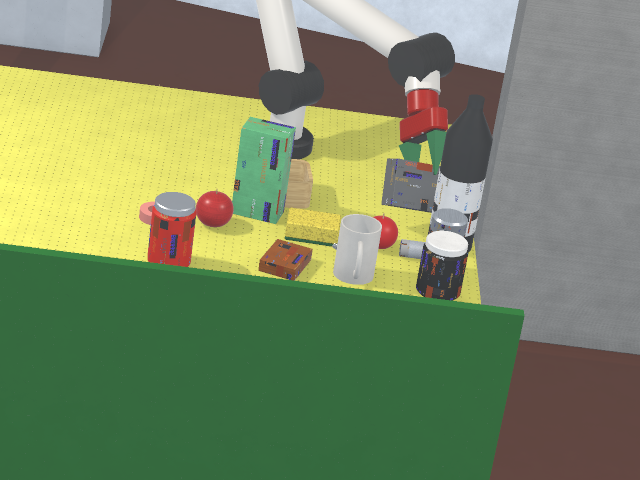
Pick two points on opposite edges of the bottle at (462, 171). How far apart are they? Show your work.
Physical span: about 8.6 cm
Opposite edges: (440, 167), (485, 176)
Span in pixels = sqrt((485 - 440)^2 + (176 - 167)^2) = 46 px
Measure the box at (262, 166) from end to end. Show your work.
Physical span: about 19.1 cm
Opposite edges: (255, 218), (269, 121)
Span in pixels = sqrt((269 - 255)^2 + (218 - 121)^2) = 98 px
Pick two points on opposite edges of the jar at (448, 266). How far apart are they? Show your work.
Physical span: about 8.1 cm
Opposite edges: (420, 261), (464, 269)
Span in pixels = sqrt((464 - 420)^2 + (269 - 261)^2) = 45 px
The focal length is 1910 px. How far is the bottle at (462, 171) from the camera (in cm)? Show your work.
Distance from the camera = focal length * physical span / span in pixels = 1910 * 8.6 / 46 = 357.1 cm
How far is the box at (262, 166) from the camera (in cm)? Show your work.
Distance from the camera = focal length * physical span / span in pixels = 1910 * 19.1 / 98 = 372.3 cm
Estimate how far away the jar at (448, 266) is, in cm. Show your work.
Distance from the camera = focal length * physical span / span in pixels = 1910 * 8.1 / 45 = 343.8 cm
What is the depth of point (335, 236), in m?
3.602
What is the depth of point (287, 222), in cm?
359.7
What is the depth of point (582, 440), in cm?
467.2
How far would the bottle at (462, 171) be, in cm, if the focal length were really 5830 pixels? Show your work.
Distance from the camera = focal length * physical span / span in pixels = 5830 * 8.6 / 46 = 1090.0 cm
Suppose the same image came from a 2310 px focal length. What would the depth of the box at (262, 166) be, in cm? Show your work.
Distance from the camera = focal length * physical span / span in pixels = 2310 * 19.1 / 98 = 450.2 cm
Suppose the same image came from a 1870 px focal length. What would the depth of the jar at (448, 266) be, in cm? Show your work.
Distance from the camera = focal length * physical span / span in pixels = 1870 * 8.1 / 45 = 336.6 cm
